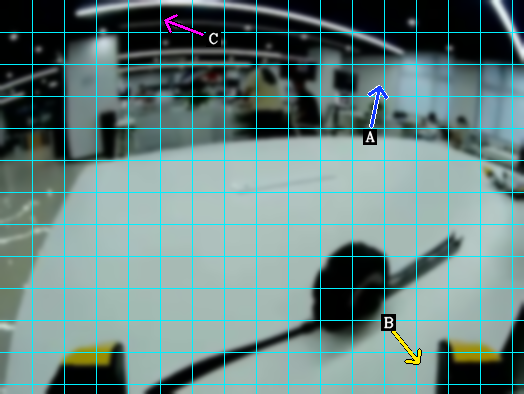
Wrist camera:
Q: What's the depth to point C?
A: 4.04 meters
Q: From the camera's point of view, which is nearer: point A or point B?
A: point B
